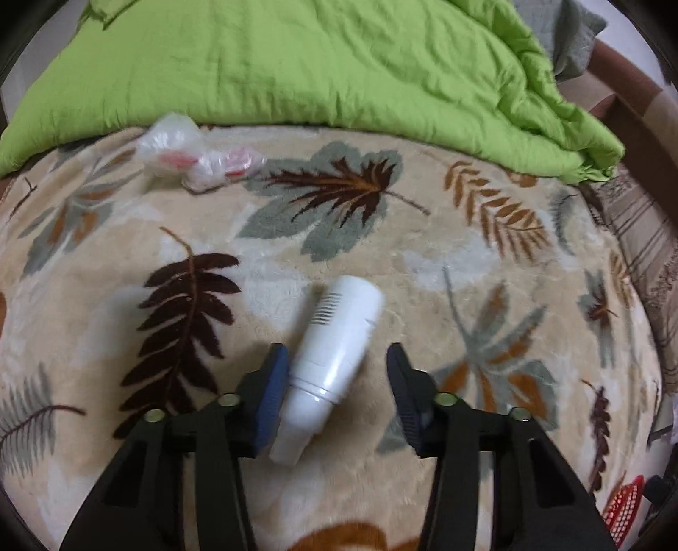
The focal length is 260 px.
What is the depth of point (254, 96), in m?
0.205
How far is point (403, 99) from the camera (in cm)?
24.8
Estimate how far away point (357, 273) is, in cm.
16.5
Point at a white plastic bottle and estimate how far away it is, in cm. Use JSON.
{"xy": [329, 365], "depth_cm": 9.9}
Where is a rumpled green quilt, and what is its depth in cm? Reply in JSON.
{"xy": [297, 64], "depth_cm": 20.3}
